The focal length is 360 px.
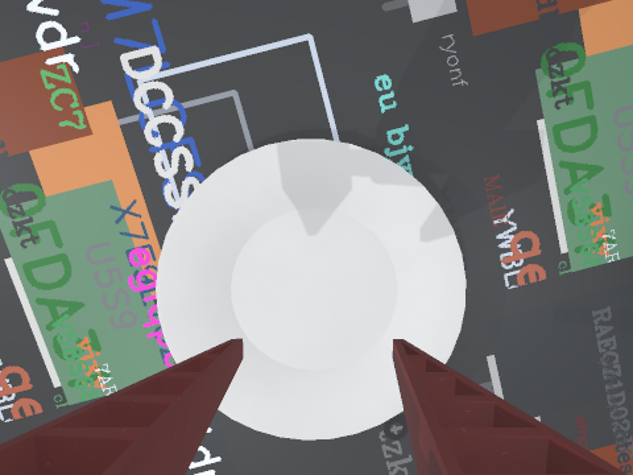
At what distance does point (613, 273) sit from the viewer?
0.24m

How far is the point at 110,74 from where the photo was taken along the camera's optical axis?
24.1 centimetres

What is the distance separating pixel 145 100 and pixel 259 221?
10.3cm

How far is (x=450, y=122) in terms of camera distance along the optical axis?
0.23m

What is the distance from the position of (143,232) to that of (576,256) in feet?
0.97

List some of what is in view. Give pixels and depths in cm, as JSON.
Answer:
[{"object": "plate", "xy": [311, 284], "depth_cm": 24.6}]

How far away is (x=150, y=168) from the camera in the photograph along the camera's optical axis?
24.7 cm

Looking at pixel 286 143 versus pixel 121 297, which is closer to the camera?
pixel 286 143

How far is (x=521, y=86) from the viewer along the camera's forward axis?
227 mm

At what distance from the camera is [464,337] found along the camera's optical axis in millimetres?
249

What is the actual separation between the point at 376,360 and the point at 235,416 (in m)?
0.10

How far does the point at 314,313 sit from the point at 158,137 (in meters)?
0.15

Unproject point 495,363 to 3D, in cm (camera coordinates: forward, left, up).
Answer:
(25.1, -12.9, -9.1)

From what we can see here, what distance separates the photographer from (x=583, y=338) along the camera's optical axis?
0.24 m

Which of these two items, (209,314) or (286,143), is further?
(209,314)

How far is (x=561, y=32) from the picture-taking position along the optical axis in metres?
0.22

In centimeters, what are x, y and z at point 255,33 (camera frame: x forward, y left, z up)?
(23.3, 3.8, 12.8)
